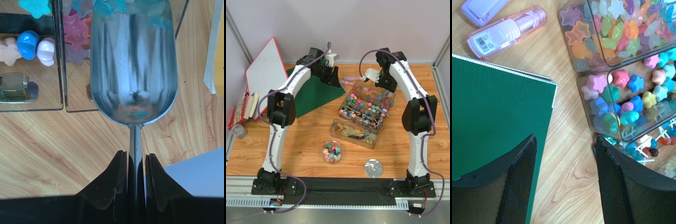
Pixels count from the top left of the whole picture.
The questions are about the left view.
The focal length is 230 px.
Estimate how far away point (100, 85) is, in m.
0.121
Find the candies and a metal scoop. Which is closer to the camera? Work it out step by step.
Candies: pixel (28, 45), depth ≈ 18.2 cm
Metal scoop: pixel (133, 58), depth ≈ 12.0 cm
Compare the depths: 12.0 < 18.2
Closer to the camera: metal scoop
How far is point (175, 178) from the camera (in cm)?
48.4
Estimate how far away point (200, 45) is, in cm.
24.9
